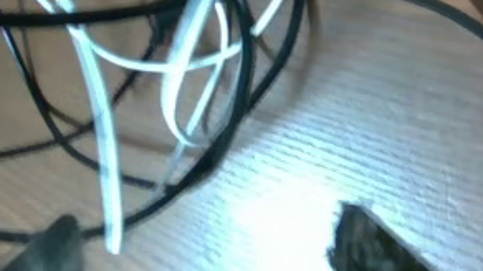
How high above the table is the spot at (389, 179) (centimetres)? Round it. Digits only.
0
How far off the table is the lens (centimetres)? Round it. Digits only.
22
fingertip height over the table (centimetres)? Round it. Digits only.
14
